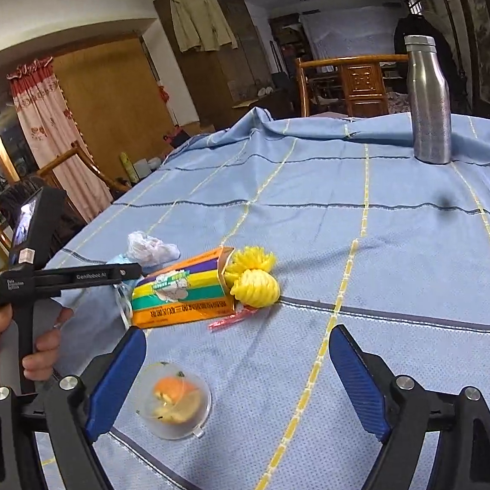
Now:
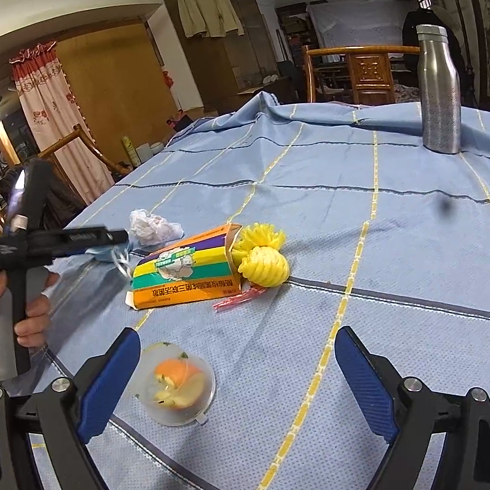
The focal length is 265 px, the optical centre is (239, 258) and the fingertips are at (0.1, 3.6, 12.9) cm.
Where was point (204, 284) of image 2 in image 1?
[199, 305]
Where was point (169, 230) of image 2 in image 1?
[165, 251]
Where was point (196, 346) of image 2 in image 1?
[192, 364]
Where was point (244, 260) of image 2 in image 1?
[236, 282]
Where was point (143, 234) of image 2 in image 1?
[140, 257]
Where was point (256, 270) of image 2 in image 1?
[247, 292]
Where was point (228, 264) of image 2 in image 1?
[221, 287]
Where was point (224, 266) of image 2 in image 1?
[217, 288]
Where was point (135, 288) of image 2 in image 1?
[134, 309]
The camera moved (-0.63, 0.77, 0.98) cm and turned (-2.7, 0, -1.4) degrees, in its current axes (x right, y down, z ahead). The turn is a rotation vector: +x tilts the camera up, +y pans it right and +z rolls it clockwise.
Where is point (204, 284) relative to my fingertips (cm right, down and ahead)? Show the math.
In image 1: (199, 305)
Lens distortion: small
Corrected for the turn = (199, 305) rotated by (2.7, 0, 1.4) degrees = (198, 291)
Disparity in y = 291 - 284 = 7 px, too small to triangulate
Depth ≈ 21.7 cm
Right of the camera = (x - centre x) · depth / focal length = (204 - 239) · 21.7 / 265 = -2.9 cm
Down from the camera = (y - centre y) · depth / focal length = (284 - 258) · 21.7 / 265 = 2.1 cm
From the fingertips = (right, down, depth) - fingertips = (-2.9, 2.1, 21.7) - (0.1, 3.6, 12.9) = (-3.0, -1.5, 8.8) cm
Between the fingers? no
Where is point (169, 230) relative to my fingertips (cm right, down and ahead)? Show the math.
In image 1: (165, 251)
Lens distortion: small
Corrected for the turn = (165, 251) rotated by (2.7, 0, 1.4) degrees = (165, 237)
Disparity in y = 237 - 230 = 7 px, too small to triangulate
Depth ≈ 29.5 cm
Right of the camera ≈ -8.0 cm
Down from the camera ≈ -3.3 cm
From the fingertips = (right, down, depth) - fingertips = (-8.0, -3.3, 29.5) - (0.1, 3.6, 12.9) = (-8.1, -6.9, 16.6) cm
Between the fingers? no
